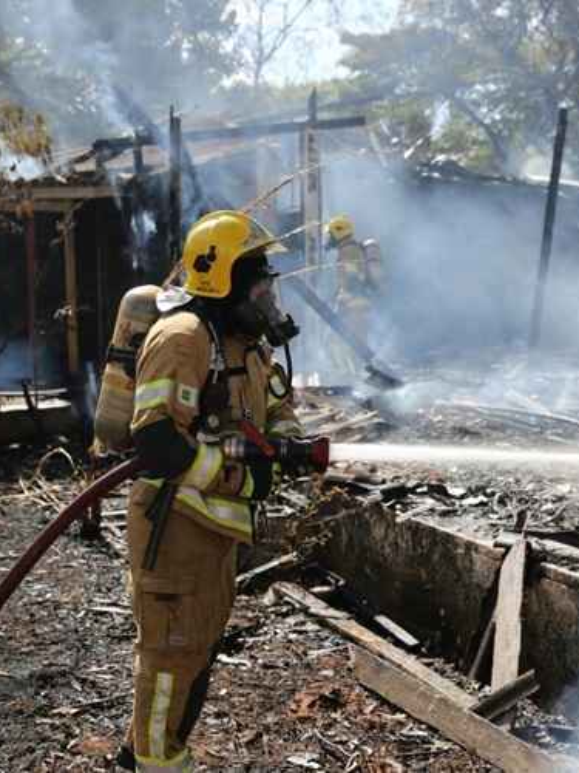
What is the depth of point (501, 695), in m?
4.004
